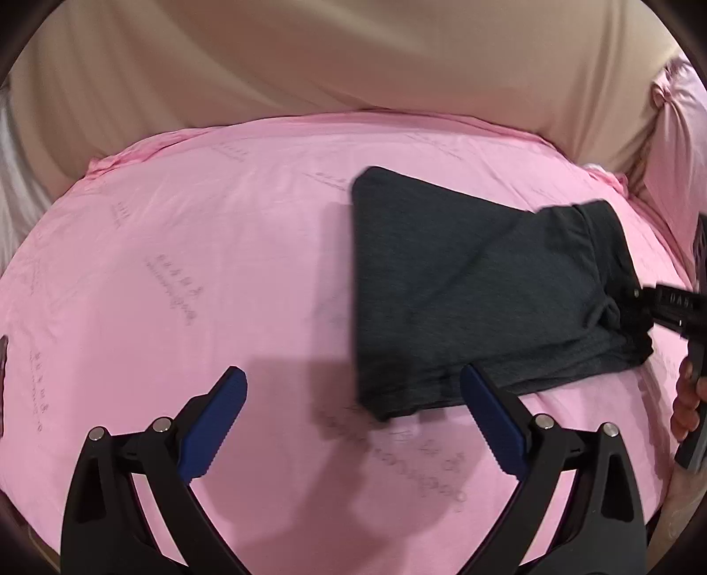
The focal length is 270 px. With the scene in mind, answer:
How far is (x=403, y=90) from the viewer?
35.8 cm

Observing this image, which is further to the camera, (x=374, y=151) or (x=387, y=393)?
(x=374, y=151)

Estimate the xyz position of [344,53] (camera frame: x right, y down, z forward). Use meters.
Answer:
(-0.012, -0.337, 0.284)

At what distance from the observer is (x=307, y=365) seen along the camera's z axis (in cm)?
16.5

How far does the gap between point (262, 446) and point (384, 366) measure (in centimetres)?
8.4

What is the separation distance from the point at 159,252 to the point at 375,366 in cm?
23.9

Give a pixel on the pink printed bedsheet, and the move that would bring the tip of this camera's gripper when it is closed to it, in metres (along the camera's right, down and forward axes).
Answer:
(177, 248), offset (-0.174, -0.075, 0.100)

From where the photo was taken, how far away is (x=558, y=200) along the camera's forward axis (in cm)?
31.8

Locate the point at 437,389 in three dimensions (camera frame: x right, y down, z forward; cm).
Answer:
(4.6, 5.4, 13.8)

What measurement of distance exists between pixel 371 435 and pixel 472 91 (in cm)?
50.4

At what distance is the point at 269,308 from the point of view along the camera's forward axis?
0.625 ft

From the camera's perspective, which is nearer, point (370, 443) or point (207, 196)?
point (370, 443)

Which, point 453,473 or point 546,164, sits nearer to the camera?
point 453,473

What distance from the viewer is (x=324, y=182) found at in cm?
30.3

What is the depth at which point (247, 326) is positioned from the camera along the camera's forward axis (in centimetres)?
18.0

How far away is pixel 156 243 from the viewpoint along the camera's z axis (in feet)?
0.774

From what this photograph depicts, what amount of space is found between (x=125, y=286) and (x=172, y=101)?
38.2 centimetres

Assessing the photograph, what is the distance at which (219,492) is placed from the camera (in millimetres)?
108
